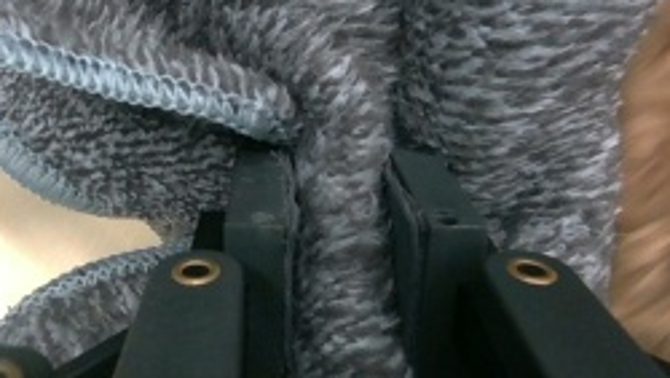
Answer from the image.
What distance is there between the surface at column 505, row 22 and the surface at column 202, row 25? Tell me briefly.
=> Around 4.7 cm.
How far back from the lens is the surface at column 531, row 167? Answer in a sentence.
=> That's 9.6 cm.
The surface at column 202, row 25 is how far from the camera? Tell me briefly.
=> About 9.1 cm.
Camera-to-surface at column 384, row 247 range? Tell me briefly.
=> 8.9 cm from the camera.
Depth to the surface at column 432, row 97, please. Answer in a sentence.
=> The depth is 9.4 cm.
What's the camera depth reading for the surface at column 505, row 22? Tell me briefly.
=> About 8.7 cm.
Tell me how far into the scene the surface at column 558, row 215 sits, measured from the camera. Answer in a sentence.
=> It's 9.8 cm away.
